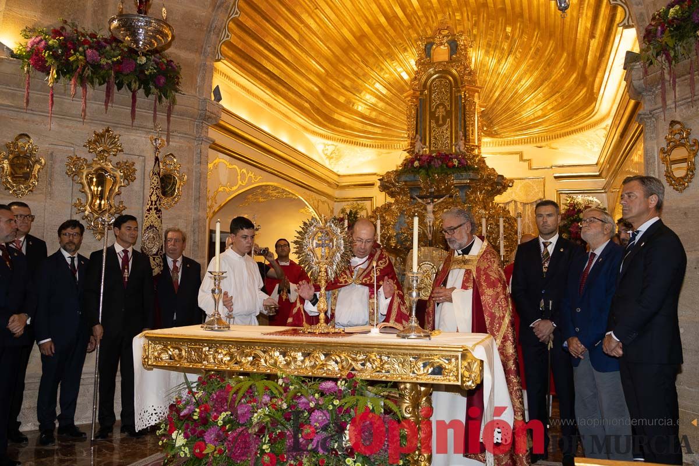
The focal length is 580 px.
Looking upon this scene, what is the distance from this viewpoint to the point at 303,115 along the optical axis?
12.3 m

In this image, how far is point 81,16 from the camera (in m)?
5.85

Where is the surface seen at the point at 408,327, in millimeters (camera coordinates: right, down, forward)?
(313, 503, 3094)

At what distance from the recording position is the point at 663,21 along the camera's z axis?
4.52 m

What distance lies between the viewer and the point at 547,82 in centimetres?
1176

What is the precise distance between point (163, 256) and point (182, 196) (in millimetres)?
994

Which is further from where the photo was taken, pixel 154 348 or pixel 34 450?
pixel 34 450

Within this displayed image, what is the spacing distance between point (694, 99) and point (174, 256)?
4695 millimetres

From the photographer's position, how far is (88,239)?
5.72m

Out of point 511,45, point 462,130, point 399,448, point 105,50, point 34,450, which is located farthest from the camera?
point 511,45

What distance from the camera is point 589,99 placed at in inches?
437

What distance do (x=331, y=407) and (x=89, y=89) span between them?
4448mm

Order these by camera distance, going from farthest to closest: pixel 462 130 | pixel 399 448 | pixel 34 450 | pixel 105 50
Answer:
pixel 462 130, pixel 105 50, pixel 34 450, pixel 399 448

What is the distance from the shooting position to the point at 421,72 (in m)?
9.98

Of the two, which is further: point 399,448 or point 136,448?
point 136,448

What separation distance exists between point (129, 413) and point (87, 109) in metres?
2.97

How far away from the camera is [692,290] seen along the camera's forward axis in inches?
183

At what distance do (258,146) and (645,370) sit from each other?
7225 millimetres

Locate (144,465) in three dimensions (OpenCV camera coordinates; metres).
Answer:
(-1.42, 1.61, 4.02)

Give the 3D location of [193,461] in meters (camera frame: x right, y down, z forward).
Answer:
(-0.84, 1.23, 3.11)

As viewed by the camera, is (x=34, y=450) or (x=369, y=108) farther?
(x=369, y=108)

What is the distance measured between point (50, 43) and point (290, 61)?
5.75 m

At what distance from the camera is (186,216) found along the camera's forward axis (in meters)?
6.33
